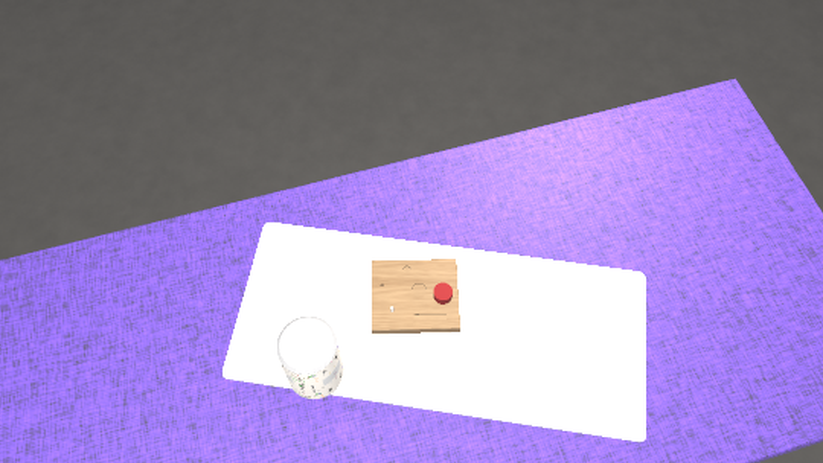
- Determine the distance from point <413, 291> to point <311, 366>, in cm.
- Approximately 20.9cm
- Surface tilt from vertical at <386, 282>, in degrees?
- Approximately 89°
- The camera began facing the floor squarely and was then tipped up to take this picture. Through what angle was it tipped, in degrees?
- Approximately 28°
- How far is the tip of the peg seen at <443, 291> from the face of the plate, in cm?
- Approximately 1.4cm
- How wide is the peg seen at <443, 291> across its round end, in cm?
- Approximately 2.6cm
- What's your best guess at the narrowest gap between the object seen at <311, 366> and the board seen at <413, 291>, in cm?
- Approximately 5.3cm
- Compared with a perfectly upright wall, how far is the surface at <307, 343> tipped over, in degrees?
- Approximately 90°
